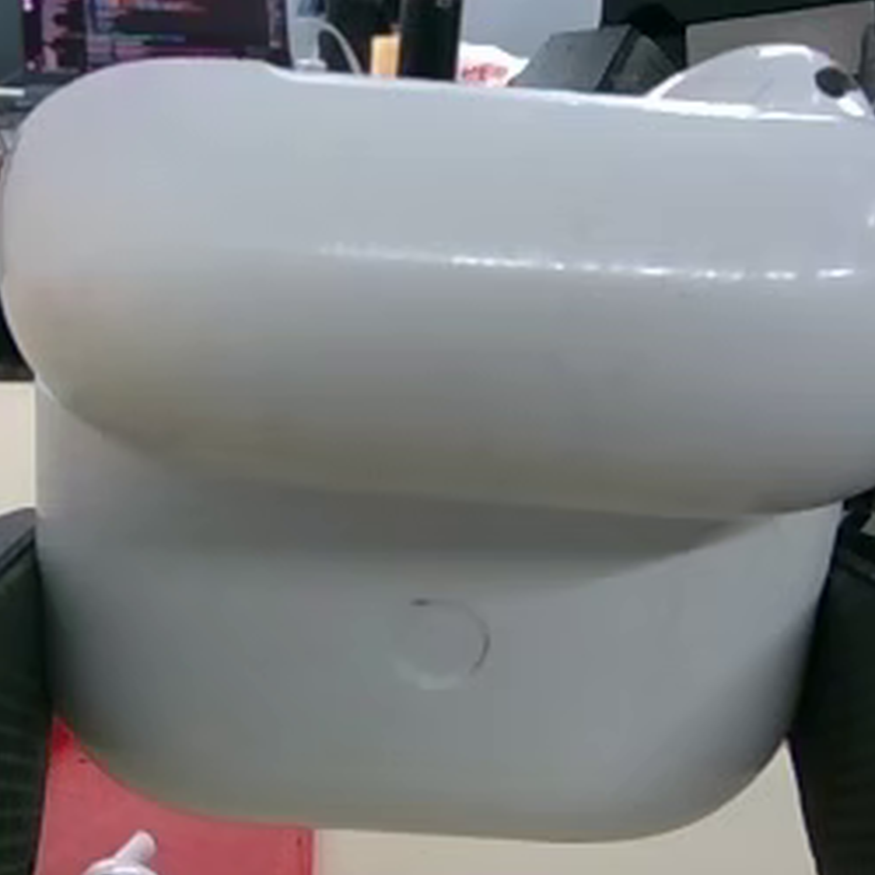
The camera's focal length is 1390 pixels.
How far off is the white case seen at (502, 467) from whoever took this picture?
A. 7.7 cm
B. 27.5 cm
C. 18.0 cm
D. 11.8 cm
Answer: A
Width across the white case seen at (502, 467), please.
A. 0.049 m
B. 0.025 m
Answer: A
